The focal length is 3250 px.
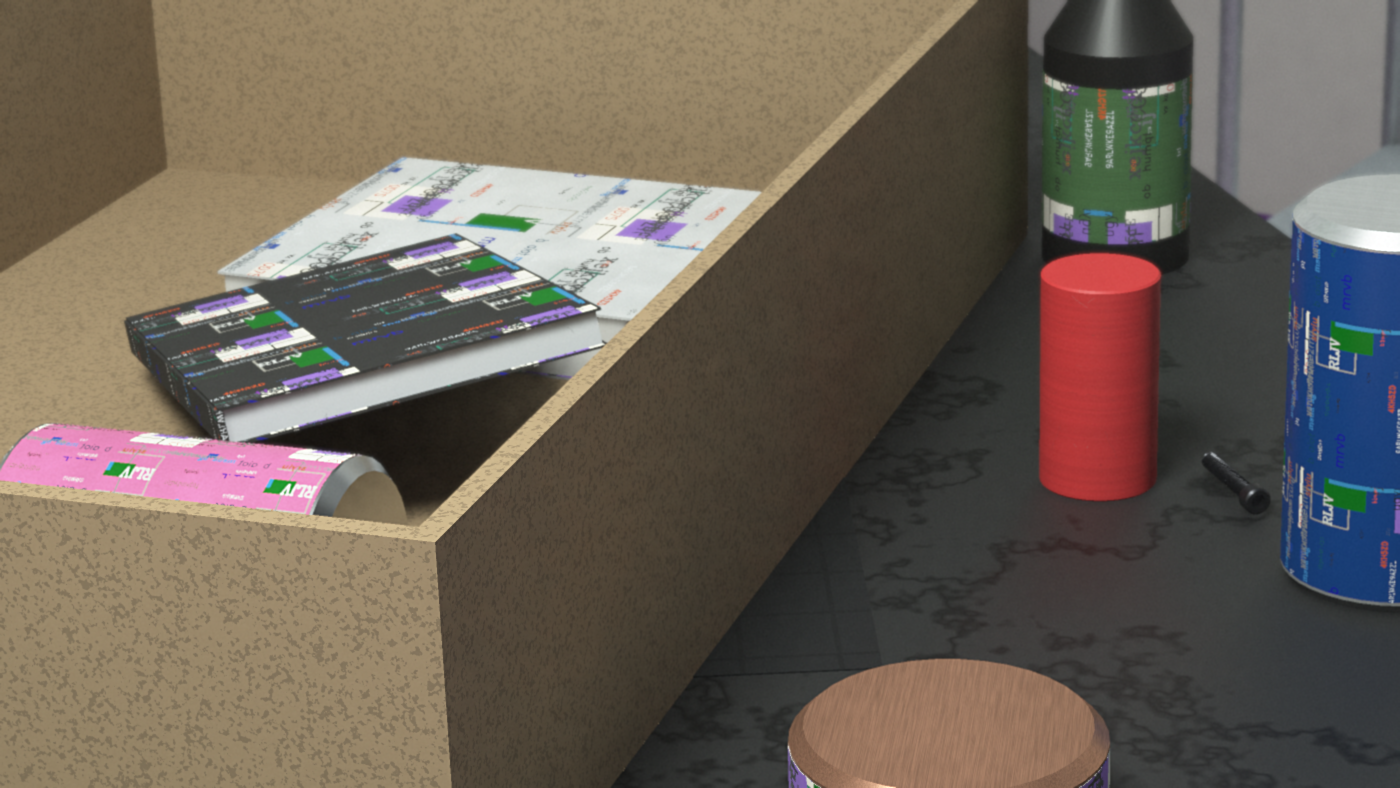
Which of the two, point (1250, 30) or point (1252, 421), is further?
point (1250, 30)

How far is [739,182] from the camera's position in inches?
53.75

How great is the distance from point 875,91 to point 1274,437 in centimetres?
18.4

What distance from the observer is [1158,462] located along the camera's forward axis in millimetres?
1109

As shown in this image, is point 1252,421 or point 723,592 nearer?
point 723,592

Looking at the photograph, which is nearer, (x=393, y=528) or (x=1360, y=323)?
(x=393, y=528)

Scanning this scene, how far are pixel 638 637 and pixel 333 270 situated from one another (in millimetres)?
331

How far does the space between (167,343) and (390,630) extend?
375 millimetres

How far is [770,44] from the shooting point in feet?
4.39

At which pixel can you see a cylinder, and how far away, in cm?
(1099,376), 106.3 cm

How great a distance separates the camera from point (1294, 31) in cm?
418.8

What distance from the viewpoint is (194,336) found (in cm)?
113.5

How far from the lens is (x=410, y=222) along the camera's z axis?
50.55 inches

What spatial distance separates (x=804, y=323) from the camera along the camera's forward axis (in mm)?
1044

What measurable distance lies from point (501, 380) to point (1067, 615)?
0.917 ft

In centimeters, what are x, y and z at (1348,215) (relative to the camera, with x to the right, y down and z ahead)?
(19.3, -5.3, 96.7)

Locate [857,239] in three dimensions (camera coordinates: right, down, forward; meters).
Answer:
(0.053, -0.052, 1.095)

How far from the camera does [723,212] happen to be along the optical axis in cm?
128.3
